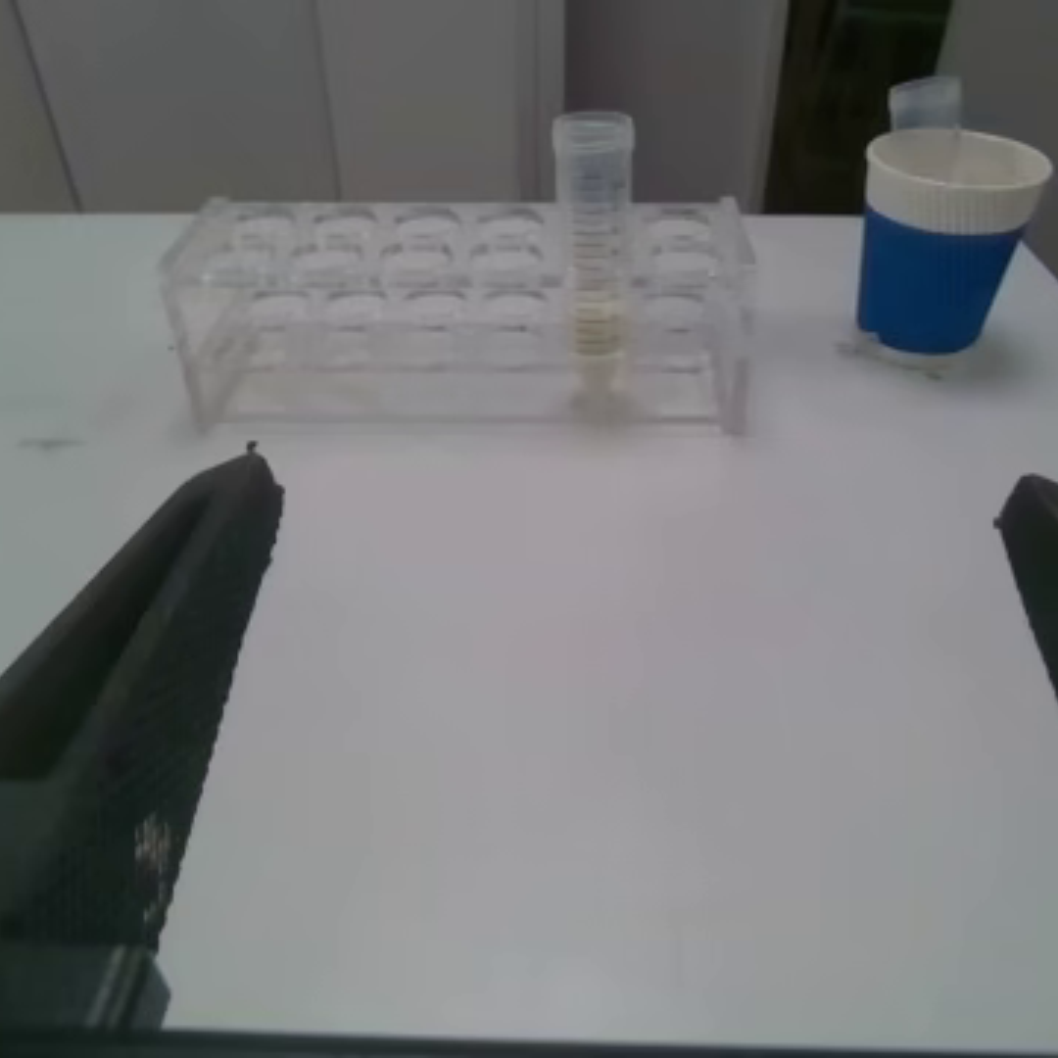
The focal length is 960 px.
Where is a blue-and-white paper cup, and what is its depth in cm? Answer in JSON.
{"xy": [915, 310], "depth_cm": 43.8}
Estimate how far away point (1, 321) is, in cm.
50.1
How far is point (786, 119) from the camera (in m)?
2.688
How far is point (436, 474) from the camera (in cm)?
39.1
